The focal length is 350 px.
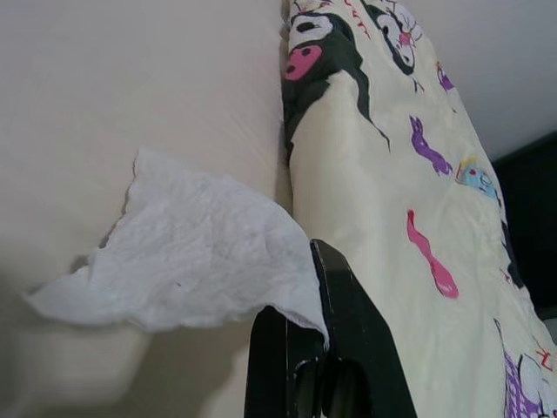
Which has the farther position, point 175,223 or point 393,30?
point 393,30

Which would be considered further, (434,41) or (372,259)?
(434,41)

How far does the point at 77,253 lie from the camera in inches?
4.31

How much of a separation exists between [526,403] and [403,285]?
0.193 meters

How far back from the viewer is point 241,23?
293 mm

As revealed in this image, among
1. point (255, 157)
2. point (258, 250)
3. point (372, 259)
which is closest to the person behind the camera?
point (258, 250)

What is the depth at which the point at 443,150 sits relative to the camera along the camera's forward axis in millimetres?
577

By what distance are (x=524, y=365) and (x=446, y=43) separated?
786mm

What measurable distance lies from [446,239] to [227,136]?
0.237 metres

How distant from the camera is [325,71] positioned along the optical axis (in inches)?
11.69

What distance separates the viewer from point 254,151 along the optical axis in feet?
0.762

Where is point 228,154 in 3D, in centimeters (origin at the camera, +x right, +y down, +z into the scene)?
(-3.1, -2.8, 20.6)

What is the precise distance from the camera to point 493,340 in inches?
10.52

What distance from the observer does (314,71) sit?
30.3cm

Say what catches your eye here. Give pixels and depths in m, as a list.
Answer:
- white tissue (187, 252): 0.099 m

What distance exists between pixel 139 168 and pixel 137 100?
4.5 centimetres

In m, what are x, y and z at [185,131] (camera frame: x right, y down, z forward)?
(-0.049, -0.036, 0.181)

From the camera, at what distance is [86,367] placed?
94mm
